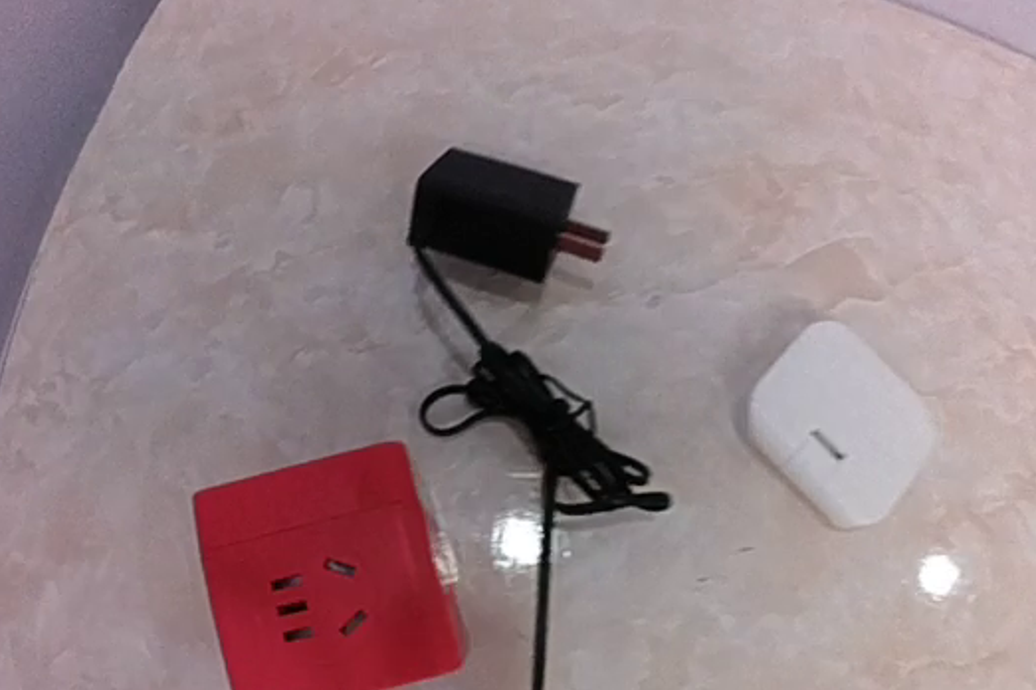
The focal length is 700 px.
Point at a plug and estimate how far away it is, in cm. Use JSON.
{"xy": [494, 213], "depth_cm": 21.4}
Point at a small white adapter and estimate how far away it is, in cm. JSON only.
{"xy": [836, 421], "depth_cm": 23.2}
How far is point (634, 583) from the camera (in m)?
0.226
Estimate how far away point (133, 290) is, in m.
0.225
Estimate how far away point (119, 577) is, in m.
0.201
